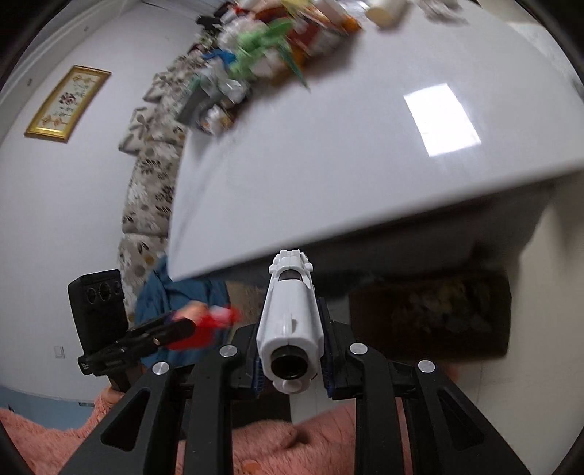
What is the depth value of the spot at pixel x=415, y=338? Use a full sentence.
The distance from the camera to the spot at pixel x=415, y=338 is 655 mm.
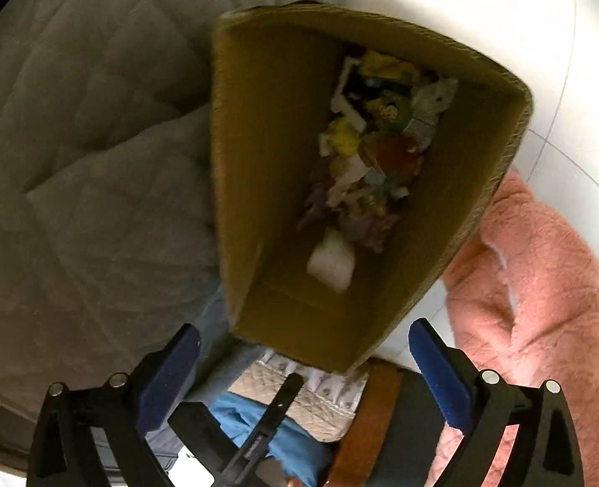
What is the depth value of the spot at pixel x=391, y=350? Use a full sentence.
The distance from the camera to the spot at pixel x=391, y=350 is 858 mm.
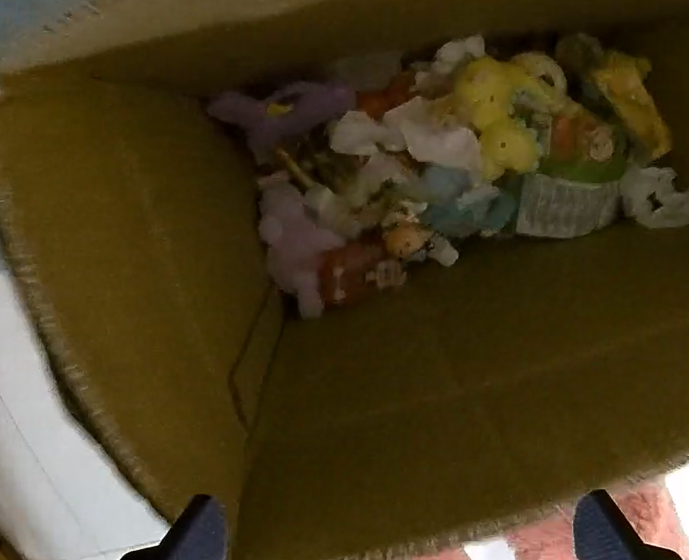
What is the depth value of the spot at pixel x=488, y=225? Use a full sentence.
The distance from the camera to the spot at pixel x=488, y=225 is 416 mm.
